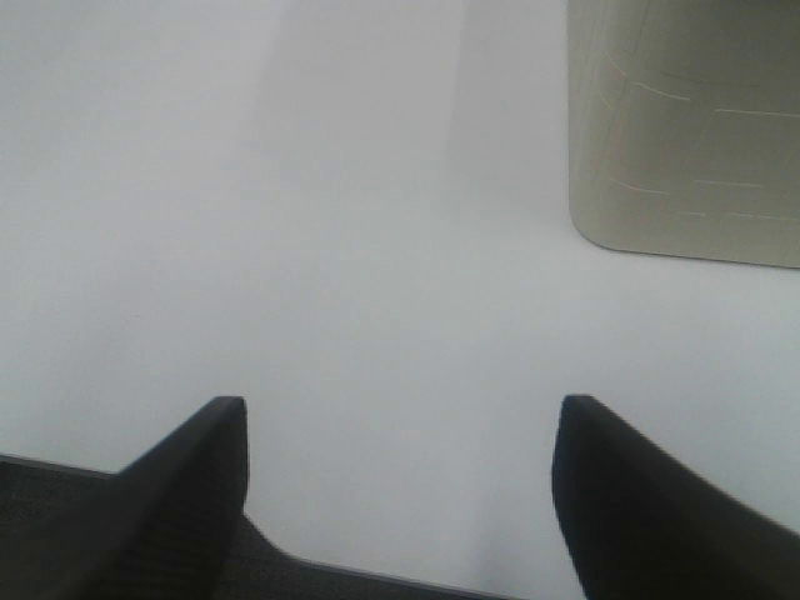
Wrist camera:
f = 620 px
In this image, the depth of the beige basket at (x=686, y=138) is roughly 30 centimetres.
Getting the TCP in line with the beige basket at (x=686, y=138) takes 14 centimetres to the right and 3 centimetres up.
